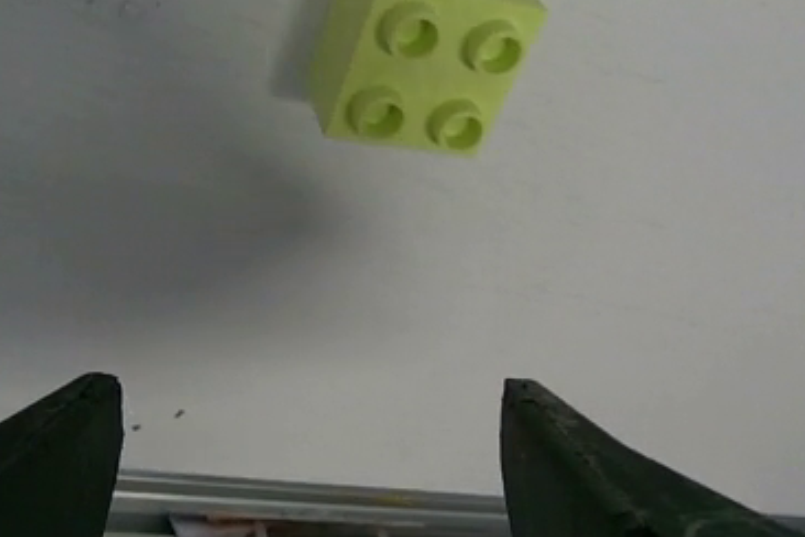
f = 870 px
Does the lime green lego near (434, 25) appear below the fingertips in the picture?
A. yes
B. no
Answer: B.
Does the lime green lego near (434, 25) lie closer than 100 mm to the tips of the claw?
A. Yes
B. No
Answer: A.
